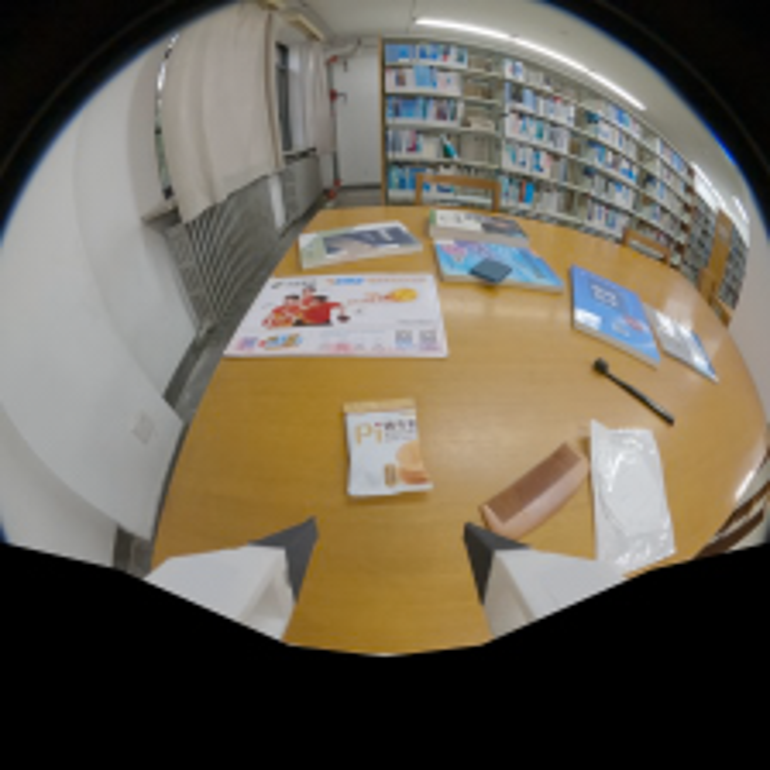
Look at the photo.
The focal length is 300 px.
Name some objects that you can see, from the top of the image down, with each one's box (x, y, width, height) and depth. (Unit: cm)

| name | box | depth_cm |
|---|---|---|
| metal radiator | [165, 179, 113, 151] | 137.9 |
| magazine | [430, 210, 99, 38] | 65.8 |
| magazine | [299, 220, 124, 48] | 59.4 |
| blue book | [433, 241, 131, 51] | 55.4 |
| dark blue square object | [471, 258, 41, 24] | 51.8 |
| blue book | [571, 265, 89, 103] | 46.2 |
| white printed poster | [223, 275, 224, 83] | 45.9 |
| snack packet | [344, 399, 89, 96] | 29.0 |

